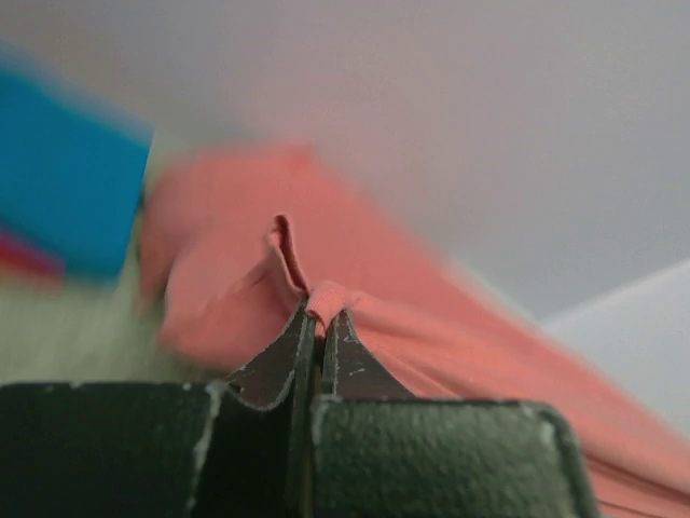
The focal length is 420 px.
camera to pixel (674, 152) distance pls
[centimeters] ~61.6 centimeters
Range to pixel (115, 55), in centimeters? ~54.0 centimeters
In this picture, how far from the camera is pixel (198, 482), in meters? ~0.034 meters
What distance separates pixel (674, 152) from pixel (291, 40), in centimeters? ~57.2 centimeters
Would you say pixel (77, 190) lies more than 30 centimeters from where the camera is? yes
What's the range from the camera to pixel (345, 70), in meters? ~0.544 meters
